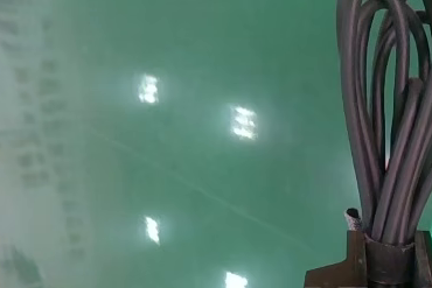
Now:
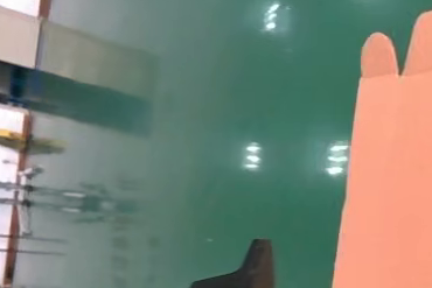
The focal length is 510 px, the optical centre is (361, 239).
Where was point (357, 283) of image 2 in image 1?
out of view
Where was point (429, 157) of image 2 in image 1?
out of view
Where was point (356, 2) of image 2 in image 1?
out of view
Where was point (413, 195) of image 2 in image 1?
out of view
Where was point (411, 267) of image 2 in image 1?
out of view
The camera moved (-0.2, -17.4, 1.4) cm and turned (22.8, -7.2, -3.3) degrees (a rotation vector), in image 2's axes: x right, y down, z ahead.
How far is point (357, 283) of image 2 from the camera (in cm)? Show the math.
Match in image 1: out of view, so can't triangulate
Estimated depth: about 50.5 cm
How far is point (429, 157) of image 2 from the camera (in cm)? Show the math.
Match in image 1: out of view, so can't triangulate
Estimated depth: about 44.8 cm
